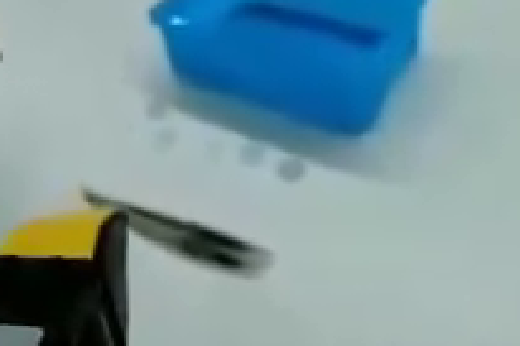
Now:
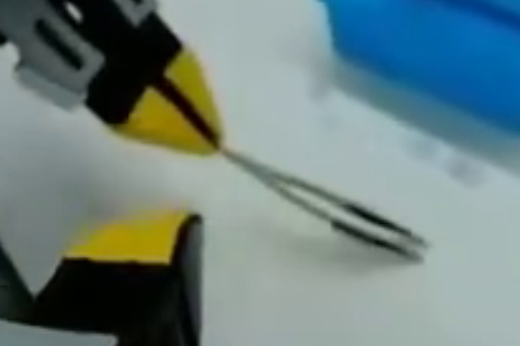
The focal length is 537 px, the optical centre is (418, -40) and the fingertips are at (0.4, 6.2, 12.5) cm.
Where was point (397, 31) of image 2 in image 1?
[230, 49]
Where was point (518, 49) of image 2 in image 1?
[345, 56]
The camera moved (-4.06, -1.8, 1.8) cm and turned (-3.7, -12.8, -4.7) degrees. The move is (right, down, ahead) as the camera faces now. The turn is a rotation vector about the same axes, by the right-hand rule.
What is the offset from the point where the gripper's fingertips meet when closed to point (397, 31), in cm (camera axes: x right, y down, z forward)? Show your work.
In image 1: (230, 49)
Lens distortion: too large to triangulate
Depth by eye ≈ 32.3 cm
Right of the camera = (x - centre x) * depth / focal length = (397 - 418) * 32.3 / 537 = -1.3 cm
Down from the camera = (y - centre y) * depth / focal length = (31 - (-40)) * 32.3 / 537 = 4.3 cm
Offset = (right, down, depth) - fingertips = (-1.3, 4.3, 32.3) - (0.4, 6.2, 12.5) = (-1.7, -1.9, 19.8) cm
Between the fingers? no
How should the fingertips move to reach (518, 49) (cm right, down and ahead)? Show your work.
In image 1: (345, 56)
Lens distortion: small
With the camera's turn undone = (345, 56) rotated by (3.7, 12.8, 4.7) degrees = (459, 19)
Parallax in x = 459 - 518 = -59 px
Pixels from centre = 459 - 418 = 41 px
Depth = (focal length * move right - pixels from centre * move ahead) / parallax = (537 * (-4.06) - 41 * 1.8) / (-59) = (-2180.22 - 73.8) / (-59) = -2254.02 / (-59) = 38.2 cm
Right of the camera ≈ 7.3 cm
Down from the camera ≈ 6.4 cm
Offset = (right, down, depth) - fingertips = (7.3, 6.4, 38.2) - (0.4, 6.2, 12.5) = (6.9, 0.2, 25.7) cm
Between the fingers? no
